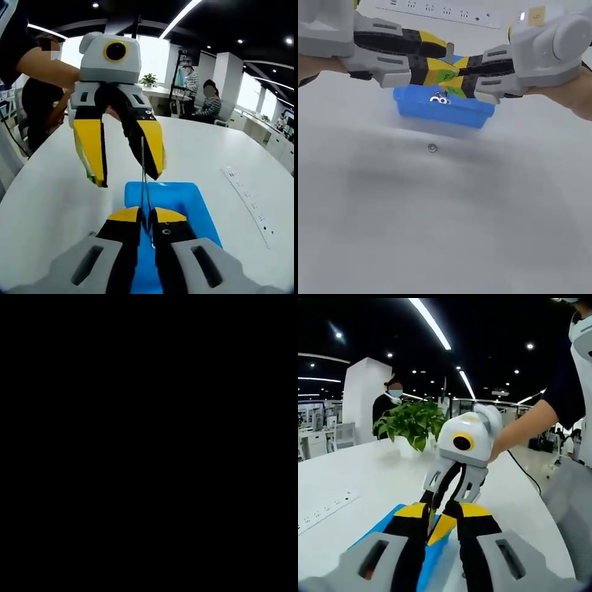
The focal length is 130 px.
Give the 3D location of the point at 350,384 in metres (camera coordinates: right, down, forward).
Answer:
(-2.519, -1.637, 2.518)

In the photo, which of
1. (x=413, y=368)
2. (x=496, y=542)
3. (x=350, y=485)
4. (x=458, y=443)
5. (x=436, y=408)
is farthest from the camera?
(x=413, y=368)

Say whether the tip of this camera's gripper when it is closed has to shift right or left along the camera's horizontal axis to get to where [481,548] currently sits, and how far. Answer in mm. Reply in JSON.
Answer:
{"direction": "right", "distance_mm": 19}

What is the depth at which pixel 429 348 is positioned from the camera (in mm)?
2642

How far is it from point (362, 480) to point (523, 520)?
54.6 cm

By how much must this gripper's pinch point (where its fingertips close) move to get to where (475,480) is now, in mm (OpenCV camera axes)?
(42, -10, 56)

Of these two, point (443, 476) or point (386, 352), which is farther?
point (386, 352)

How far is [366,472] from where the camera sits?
0.474m

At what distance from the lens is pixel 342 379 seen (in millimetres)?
3226

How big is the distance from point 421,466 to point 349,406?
330.5 centimetres

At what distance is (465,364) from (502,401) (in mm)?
2940

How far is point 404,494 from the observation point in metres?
0.363

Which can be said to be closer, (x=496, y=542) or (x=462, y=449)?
(x=496, y=542)

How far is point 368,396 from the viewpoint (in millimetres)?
2653

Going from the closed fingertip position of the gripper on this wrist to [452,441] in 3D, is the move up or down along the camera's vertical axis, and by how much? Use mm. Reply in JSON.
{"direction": "up", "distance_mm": 63}

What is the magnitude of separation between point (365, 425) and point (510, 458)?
311.8cm

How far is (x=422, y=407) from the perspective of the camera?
68.2cm

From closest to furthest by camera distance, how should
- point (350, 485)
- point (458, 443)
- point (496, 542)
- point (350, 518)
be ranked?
point (496, 542), point (458, 443), point (350, 518), point (350, 485)

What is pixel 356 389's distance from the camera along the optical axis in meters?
2.478

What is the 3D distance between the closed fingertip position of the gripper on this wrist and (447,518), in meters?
0.037

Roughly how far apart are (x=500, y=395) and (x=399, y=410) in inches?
232.46

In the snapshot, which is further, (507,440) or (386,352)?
(386,352)

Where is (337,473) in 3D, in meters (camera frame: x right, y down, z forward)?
(-0.469, 0.122, 0.411)

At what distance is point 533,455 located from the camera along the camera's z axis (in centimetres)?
433.4

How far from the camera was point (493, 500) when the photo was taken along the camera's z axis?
0.354 meters

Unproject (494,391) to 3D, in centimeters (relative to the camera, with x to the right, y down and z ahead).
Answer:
(227.7, -245.7, 528.3)

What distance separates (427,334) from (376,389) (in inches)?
75.29
